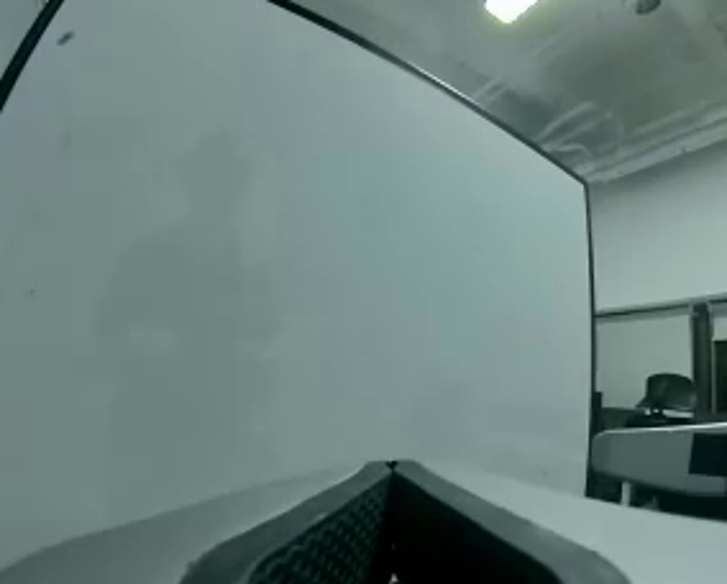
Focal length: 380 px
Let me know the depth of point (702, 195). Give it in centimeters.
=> 264.4 centimeters
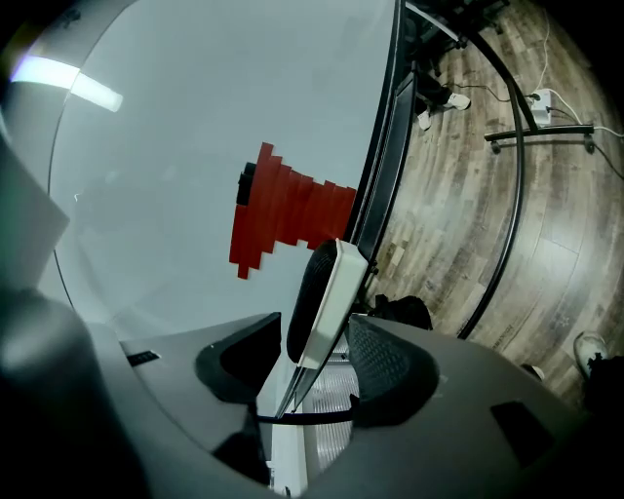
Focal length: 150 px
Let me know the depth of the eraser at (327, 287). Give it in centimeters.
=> 8.7 centimeters
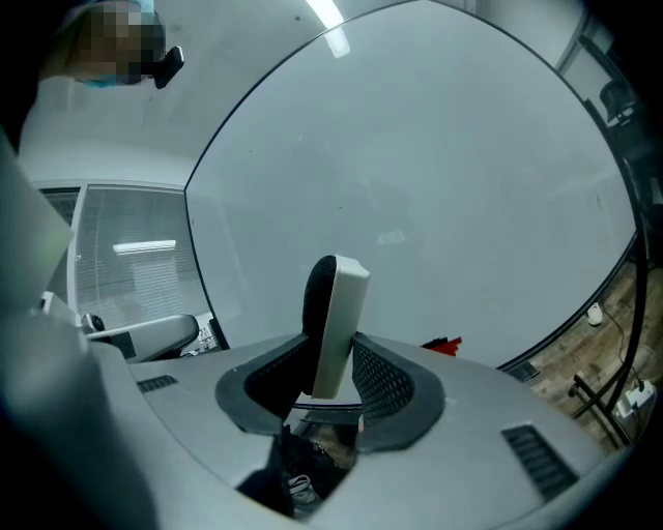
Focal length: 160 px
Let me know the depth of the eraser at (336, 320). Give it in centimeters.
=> 10.1 centimeters
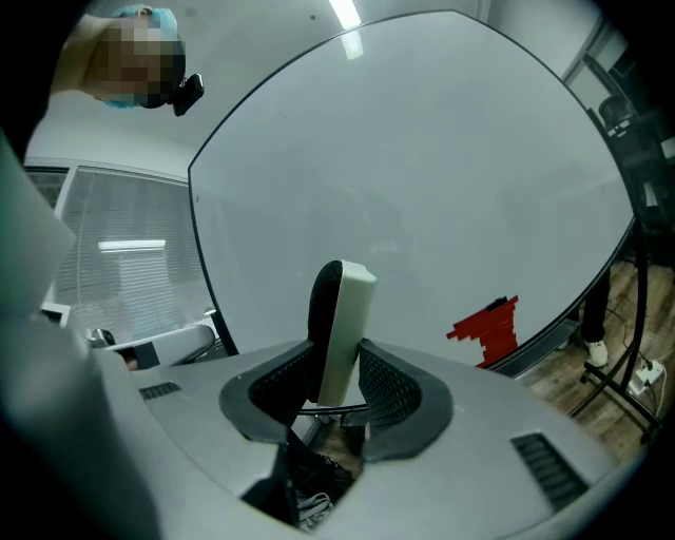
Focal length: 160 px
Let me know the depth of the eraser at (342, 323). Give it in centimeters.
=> 9.6 centimeters
